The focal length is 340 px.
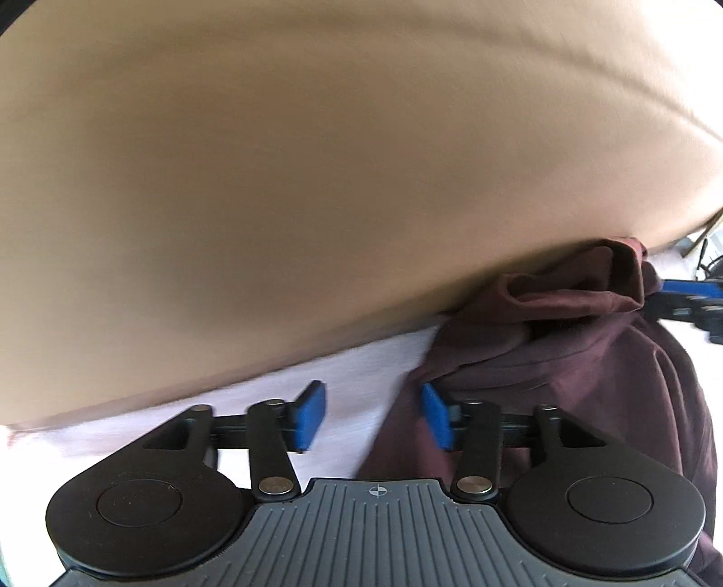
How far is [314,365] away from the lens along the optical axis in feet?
0.57

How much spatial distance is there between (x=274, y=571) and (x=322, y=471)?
0.11 metres

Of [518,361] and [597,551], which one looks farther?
[518,361]

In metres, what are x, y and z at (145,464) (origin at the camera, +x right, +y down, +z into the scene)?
(-0.053, 0.037, 0.061)

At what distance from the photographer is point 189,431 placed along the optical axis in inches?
3.29

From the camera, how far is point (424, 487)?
6.3 centimetres

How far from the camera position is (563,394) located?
0.16 metres

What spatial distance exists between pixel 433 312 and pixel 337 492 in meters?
0.13

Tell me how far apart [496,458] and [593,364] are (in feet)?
0.47

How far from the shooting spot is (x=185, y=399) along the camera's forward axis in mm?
157

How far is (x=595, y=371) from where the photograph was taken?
0.17 m

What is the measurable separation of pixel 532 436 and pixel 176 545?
88 millimetres

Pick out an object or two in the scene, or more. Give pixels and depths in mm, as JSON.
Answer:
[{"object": "maroon garment", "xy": [565, 361], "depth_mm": 162}]

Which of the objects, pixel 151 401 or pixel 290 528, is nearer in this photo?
pixel 290 528

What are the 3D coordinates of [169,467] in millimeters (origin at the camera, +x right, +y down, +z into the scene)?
(-47, 36, 62)

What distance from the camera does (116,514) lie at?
0.143 ft

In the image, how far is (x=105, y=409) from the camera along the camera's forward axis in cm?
13.7

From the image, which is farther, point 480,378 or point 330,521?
point 480,378
